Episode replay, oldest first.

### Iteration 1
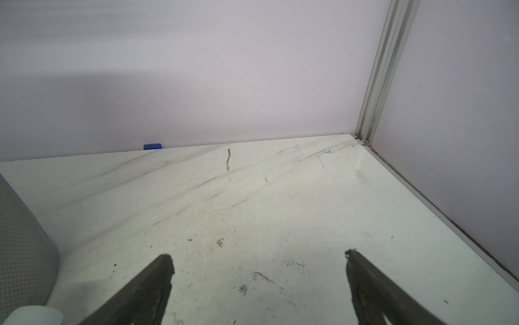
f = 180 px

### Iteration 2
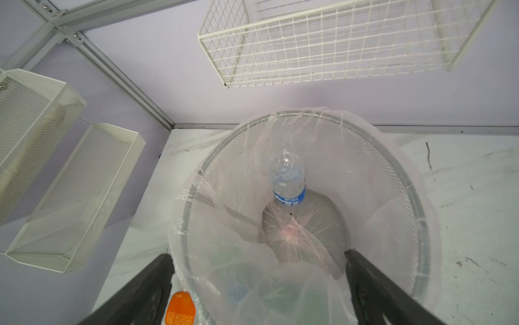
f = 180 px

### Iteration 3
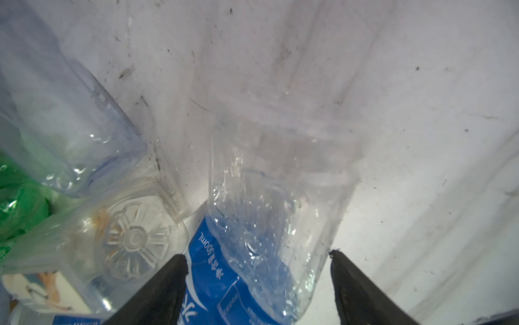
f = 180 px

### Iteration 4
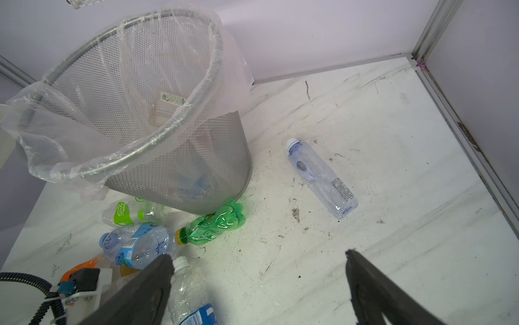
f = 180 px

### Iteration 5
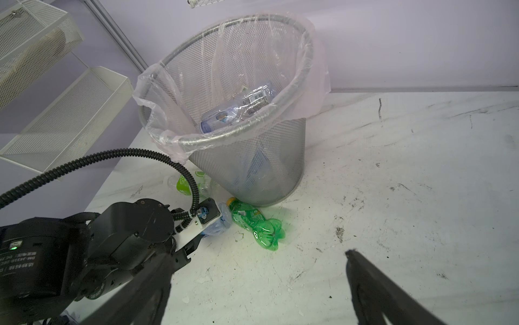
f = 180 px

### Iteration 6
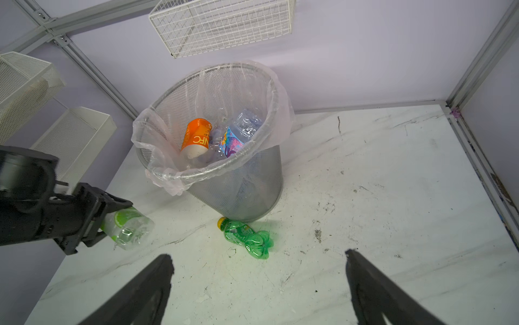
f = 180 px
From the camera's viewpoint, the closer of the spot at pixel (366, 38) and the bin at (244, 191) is the bin at (244, 191).
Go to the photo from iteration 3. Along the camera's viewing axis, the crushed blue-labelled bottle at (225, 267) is 0.110 m out.
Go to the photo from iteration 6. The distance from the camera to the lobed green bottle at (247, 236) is 0.403 m.
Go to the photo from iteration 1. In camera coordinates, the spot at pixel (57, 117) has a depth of 0.371 m.
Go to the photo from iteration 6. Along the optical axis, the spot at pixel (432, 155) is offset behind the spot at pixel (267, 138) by 0.196 m.
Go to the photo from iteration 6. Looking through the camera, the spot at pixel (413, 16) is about 0.419 m away.
